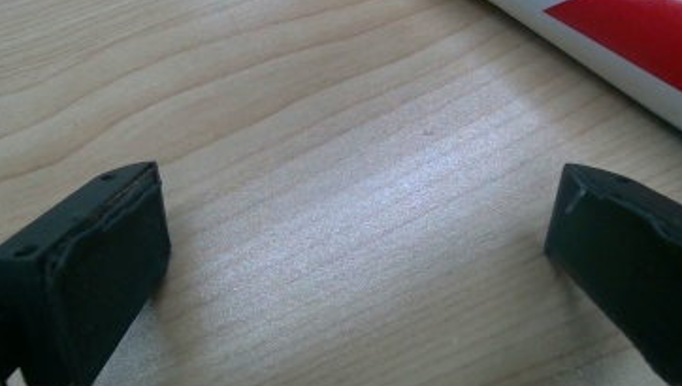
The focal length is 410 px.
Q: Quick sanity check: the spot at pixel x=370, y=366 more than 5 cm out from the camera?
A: Yep.
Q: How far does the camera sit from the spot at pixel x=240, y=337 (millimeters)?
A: That's 91 mm.
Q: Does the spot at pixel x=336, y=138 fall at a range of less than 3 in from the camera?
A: Nope.
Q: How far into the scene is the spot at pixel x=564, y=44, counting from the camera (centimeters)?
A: Its depth is about 11.5 cm.
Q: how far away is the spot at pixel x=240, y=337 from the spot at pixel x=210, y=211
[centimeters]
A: They're about 3.2 cm apart.
